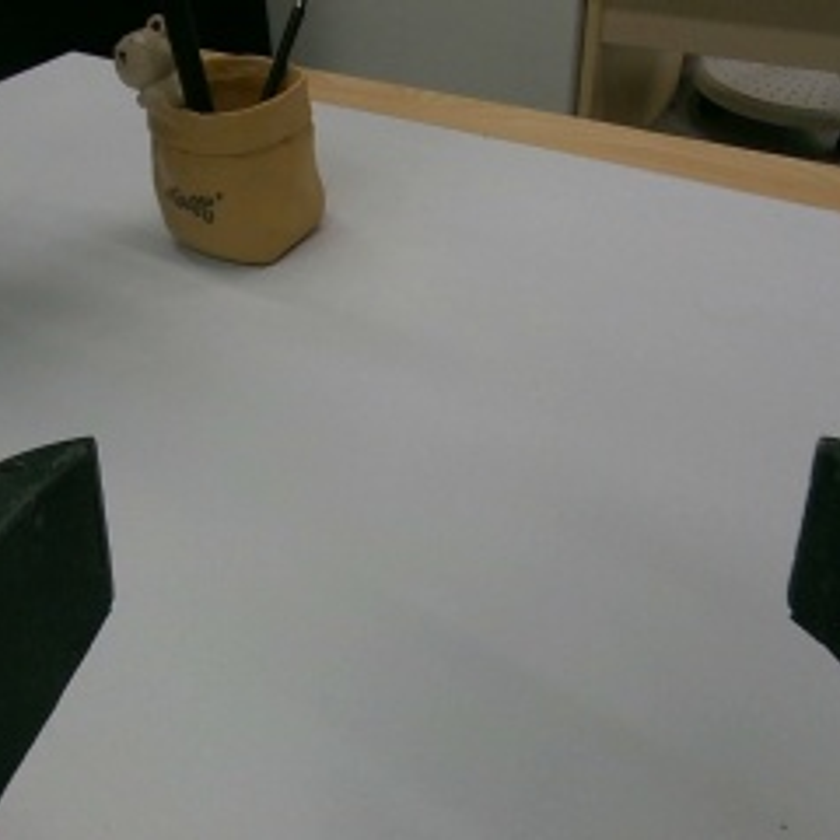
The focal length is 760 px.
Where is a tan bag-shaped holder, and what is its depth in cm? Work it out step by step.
Position in the image: (239, 190)
Endpoints: (219, 56), (250, 260)
Span in pixels = sqrt((250 - 219)**2 + (260 - 56)**2) = 206 px
True span ~ 10.3 cm
Depth = focal length * true span / span in pixels = 760 * 10.3 / 206 = 38.0 cm
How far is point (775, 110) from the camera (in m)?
1.645
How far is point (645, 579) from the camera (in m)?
0.230
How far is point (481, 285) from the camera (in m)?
0.349
